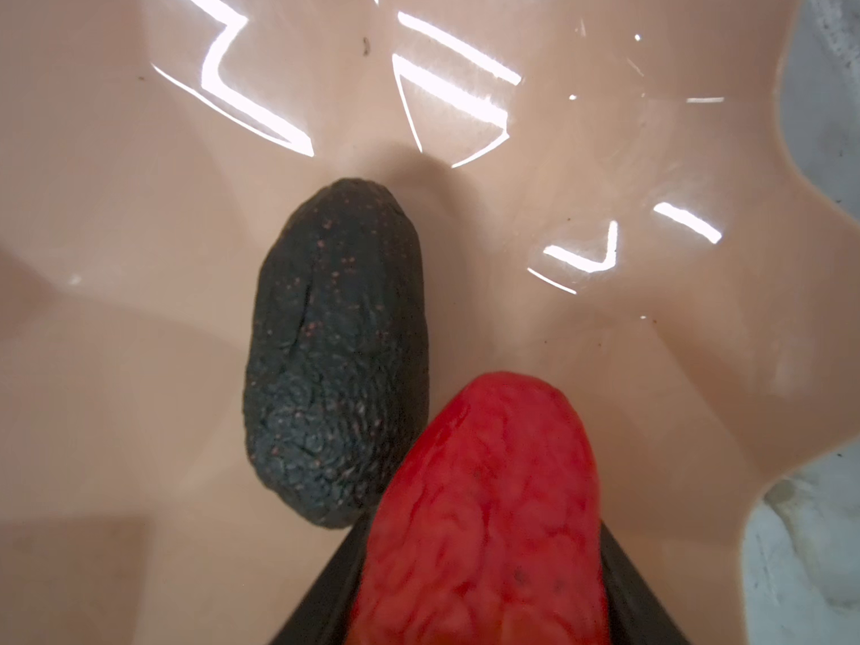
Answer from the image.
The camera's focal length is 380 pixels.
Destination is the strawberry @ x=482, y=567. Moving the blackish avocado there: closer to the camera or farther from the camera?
closer
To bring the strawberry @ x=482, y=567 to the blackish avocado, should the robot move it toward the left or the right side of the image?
left
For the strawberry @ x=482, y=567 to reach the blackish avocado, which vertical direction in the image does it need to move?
up
